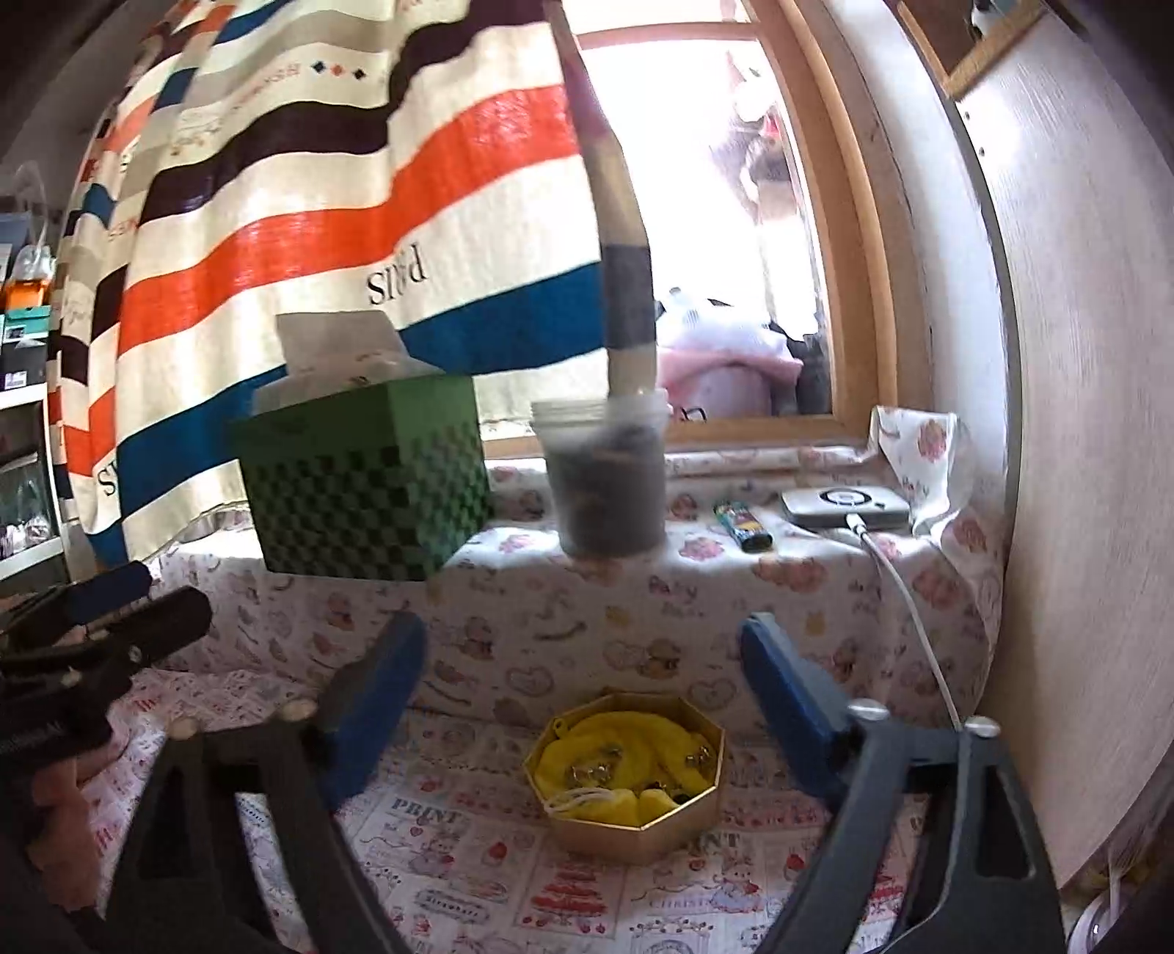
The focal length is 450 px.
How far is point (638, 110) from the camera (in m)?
0.36
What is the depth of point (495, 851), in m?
0.20
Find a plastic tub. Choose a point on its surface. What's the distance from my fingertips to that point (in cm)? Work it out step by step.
Where the fingertips would meet: at (587, 618), depth: about 12.9 cm
Plastic tub: at (605, 445), depth: about 27.4 cm
Ahead = object depth - fingertip depth = 27.4 - 12.9 = 14.5 cm
Right of the fingertips: about 1.2 cm
Down from the fingertips: about -6.6 cm
Total distance = sqrt(ahead^2 + right^2 + down^2) = sqrt(14.5^2 + 1.2^2 + (-6.6)^2) = 16.0 cm
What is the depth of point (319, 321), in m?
0.30
